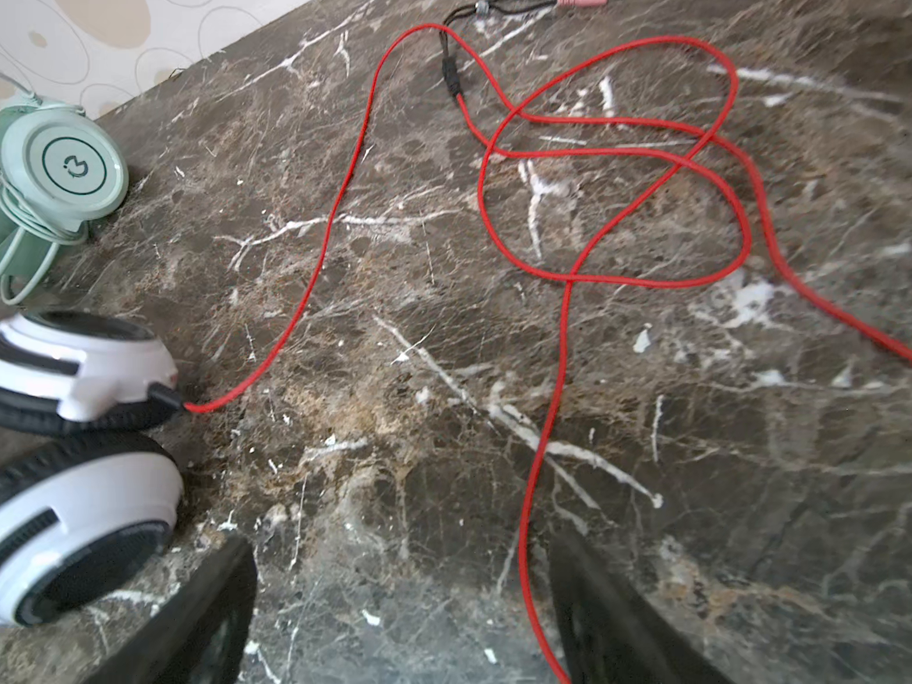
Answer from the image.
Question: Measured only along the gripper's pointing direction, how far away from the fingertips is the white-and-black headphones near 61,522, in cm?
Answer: 6.0

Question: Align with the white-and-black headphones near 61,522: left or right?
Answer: left

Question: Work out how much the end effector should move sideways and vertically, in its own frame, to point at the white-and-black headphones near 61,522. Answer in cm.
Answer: 15.1 left, then 6.3 down

